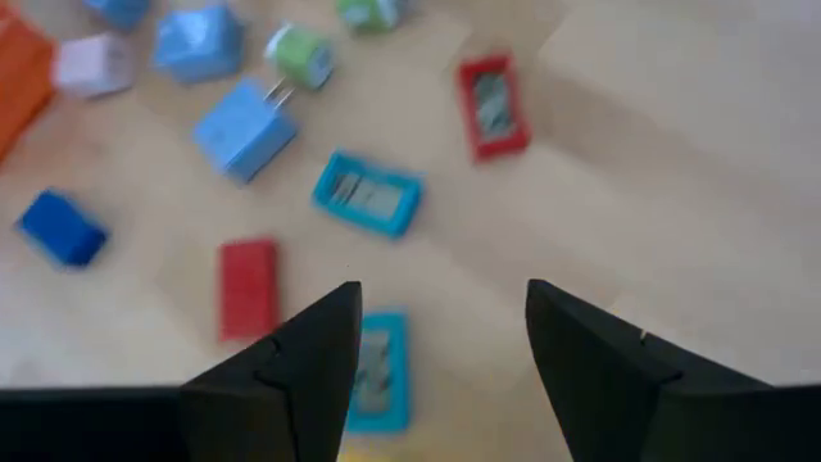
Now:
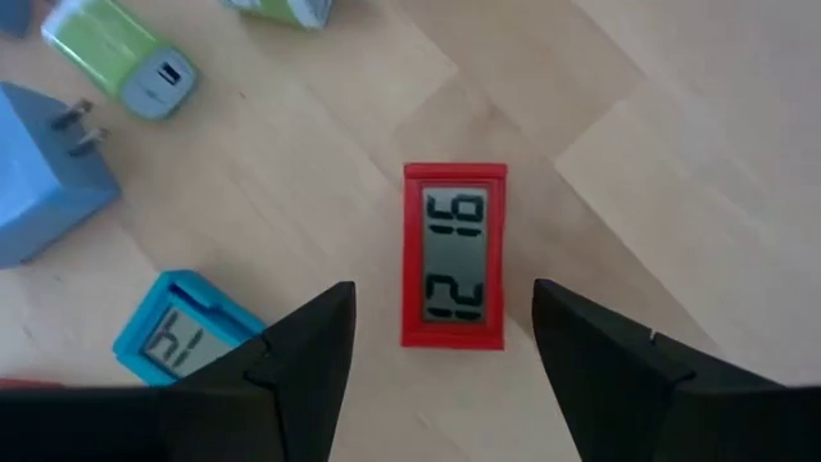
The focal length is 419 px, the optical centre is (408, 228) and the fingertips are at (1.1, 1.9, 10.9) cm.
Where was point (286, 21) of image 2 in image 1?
[378, 25]
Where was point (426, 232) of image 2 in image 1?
[475, 94]
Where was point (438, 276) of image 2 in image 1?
[485, 115]
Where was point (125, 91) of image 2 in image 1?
[307, 66]
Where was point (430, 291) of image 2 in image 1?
[482, 124]
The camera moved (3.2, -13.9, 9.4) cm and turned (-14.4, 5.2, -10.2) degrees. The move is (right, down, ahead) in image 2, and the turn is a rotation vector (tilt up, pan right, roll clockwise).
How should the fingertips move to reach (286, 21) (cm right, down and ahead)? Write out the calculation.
Match in image 1: (378, 25)
Lens distortion: small
Corrected for the turn = (378, 25) rotated by (14.4, -5.2, 10.2) degrees = (385, -135)
Parallax in y = -135 − 21 = -156 px
Pixels from centre = -135 − 228 = -363 px
Depth = (focal length × move down − pixels from centre × move ahead) ÷ parallax = (419 × (-13.9) − (-363) × 9.4) ÷ (-156) = (-5824.1 − (-3412.2)) ÷ (-156) = -2411.9 ÷ (-156) = 15.5 cm
Right of the camera = (x − centre x) × depth ÷ focal length = (286 − 408) × 15.5 ÷ 419 = -4.5 cm
Down from the camera = (y − centre y) × depth ÷ focal length = (21 − 228) × 15.5 ÷ 419 = -7.7 cm
From the fingertips = (right, down, depth) − fingertips = (-4.5, -7.7, 15.5) − (1.1, 1.9, 10.9) = (-5.6, -9.6, 4.6) cm
Would the fingertips close on that exact spot? no
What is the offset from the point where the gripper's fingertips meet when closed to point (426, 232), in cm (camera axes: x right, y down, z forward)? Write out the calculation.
Match in image 1: (475, 94)
Lens distortion: small
Corrected for the turn = (475, 94) rotated by (14.4, -5.2, 10.2) degrees = (477, -19)
Parallax in y = -19 − 232 = -251 px
Pixels from centre = -19 − 228 = -247 px
Depth = (focal length × move down − pixels from centre × move ahead) ÷ parallax = (419 × (-13.9) − (-247) × 9.4) ÷ (-251) = (-5824.1 − (-2321.8)) ÷ (-251) = -3502.3 ÷ (-251) = 14.0 cm
Right of the camera = (x − centre x) × depth ÷ focal length = (426 − 408) × 14.0 ÷ 419 = 0.6 cm
Down from the camera = (y − centre y) × depth ÷ focal length = (232 − 228) × 14.0 ÷ 419 = 0.1 cm
From the fingertips = (right, down, depth) − fingertips = (0.6, 0.1, 14.0) − (1.1, 1.9, 10.9) = (-0.5, -1.8, 3.1) cm
Would the fingertips close on that exact spot? no
